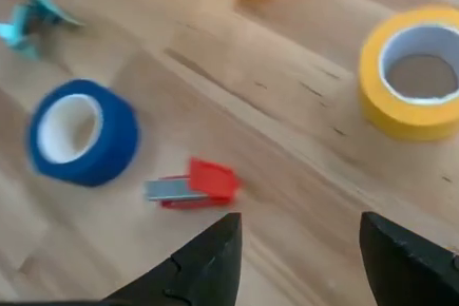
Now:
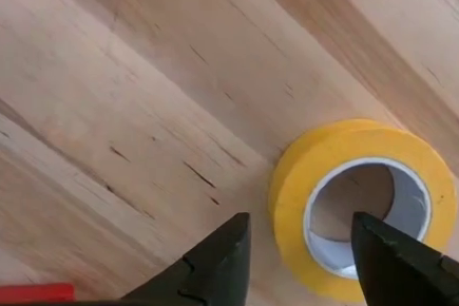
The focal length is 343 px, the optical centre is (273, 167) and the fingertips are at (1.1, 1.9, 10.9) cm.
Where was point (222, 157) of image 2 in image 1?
[326, 77]
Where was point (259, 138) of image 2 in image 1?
[347, 62]
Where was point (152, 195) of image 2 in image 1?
[281, 107]
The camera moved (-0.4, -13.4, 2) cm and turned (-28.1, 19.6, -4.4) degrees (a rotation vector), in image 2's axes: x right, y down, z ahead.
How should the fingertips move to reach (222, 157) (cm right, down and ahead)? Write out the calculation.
Match in image 1: (326, 77)
Lens distortion: small
Without the rotation = (326, 77) rotated by (28.1, -19.6, 4.4) degrees = (220, -151)
Parallax in y = -151 - 157 = -308 px
Pixels from centre = -151 - 167 = -318 px
Depth = (focal length · move down - pixels from centre · move ahead) / parallax = (343 · (-13.4) - (-318) · 2) / (-308) = (-4596.2 - (-636)) / (-308) = -3960.2 / (-308) = 12.9 cm
Right of the camera = (x - centre x) · depth / focal length = (222 - 273) · 12.9 / 343 = -1.9 cm
Down from the camera = (y - centre y) · depth / focal length = (157 - 167) · 12.9 / 343 = -0.4 cm
Offset = (right, down, depth) - fingertips = (-1.9, -0.4, 12.9) - (1.1, 1.9, 10.9) = (-3.0, -2.3, 2.0) cm
Would the fingertips close on that exact spot? no
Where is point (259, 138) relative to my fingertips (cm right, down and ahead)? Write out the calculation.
Match in image 1: (347, 62)
Lens distortion: small
Without the rotation = (347, 62) rotated by (28.1, -19.6, 4.4) degrees = (249, -168)
Parallax in y = -168 - 138 = -306 px
Pixels from centre = -168 - 167 = -335 px
Depth = (focal length · move down - pixels from centre · move ahead) / parallax = (343 · (-13.4) - (-335) · 2) / (-306) = (-4596.2 - (-670)) / (-306) = -3926.2 / (-306) = 12.8 cm
Right of the camera = (x - centre x) · depth / focal length = (259 - 273) · 12.8 / 343 = -0.5 cm
Down from the camera = (y - centre y) · depth / focal length = (138 - 167) · 12.8 / 343 = -1.1 cm
Offset = (right, down, depth) - fingertips = (-0.5, -1.1, 12.8) - (1.1, 1.9, 10.9) = (-1.6, -3.0, 1.9) cm
Would the fingertips close on that exact spot? no
